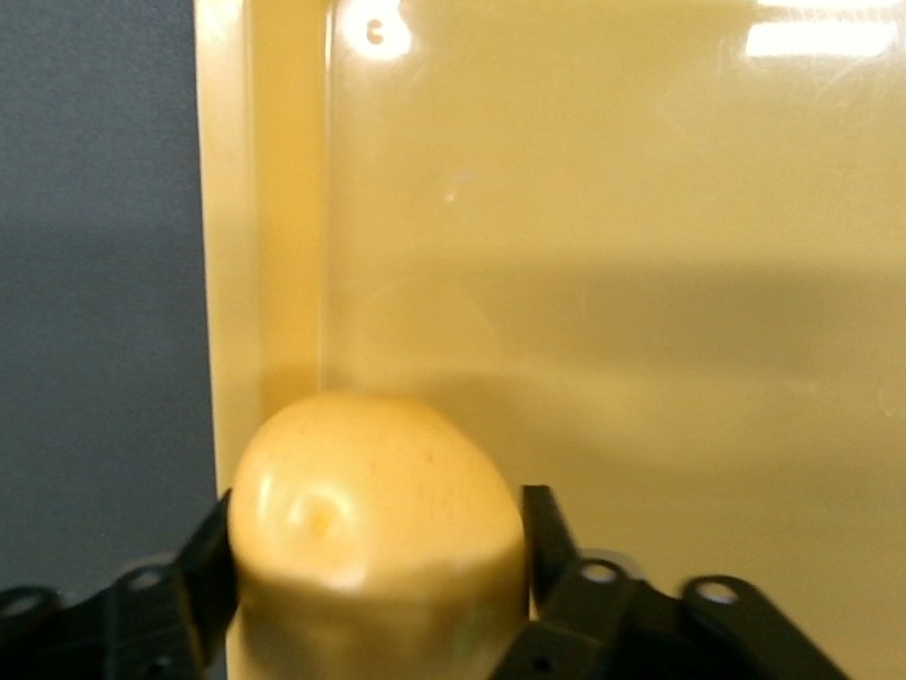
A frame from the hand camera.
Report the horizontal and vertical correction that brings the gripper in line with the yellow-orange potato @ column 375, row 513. Left 0 inches and up 1 inch
